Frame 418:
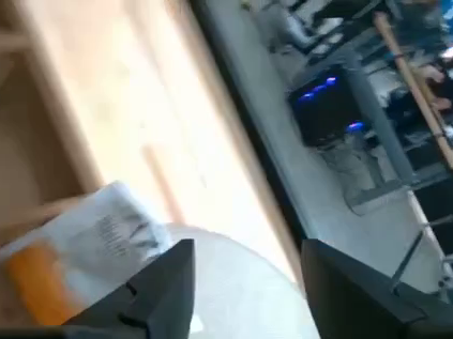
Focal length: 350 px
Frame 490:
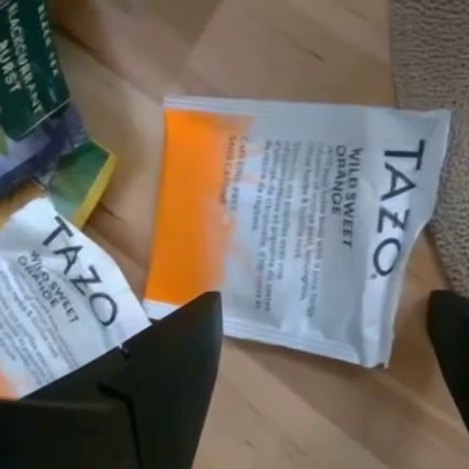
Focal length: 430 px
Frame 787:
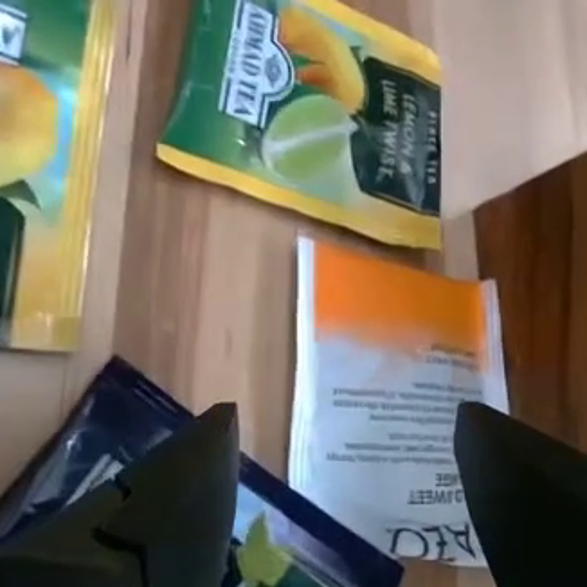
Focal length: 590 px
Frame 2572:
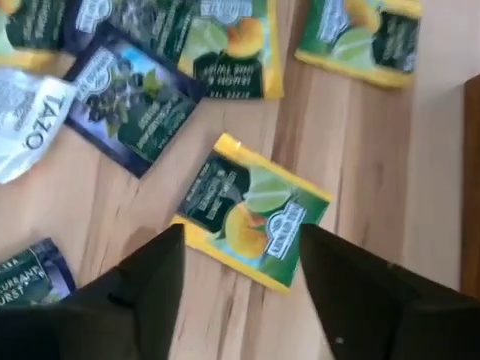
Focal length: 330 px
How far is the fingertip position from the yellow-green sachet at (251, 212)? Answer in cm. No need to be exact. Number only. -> 8
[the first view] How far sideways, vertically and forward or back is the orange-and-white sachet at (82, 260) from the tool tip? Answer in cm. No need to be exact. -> left 6, down 1, forward 2
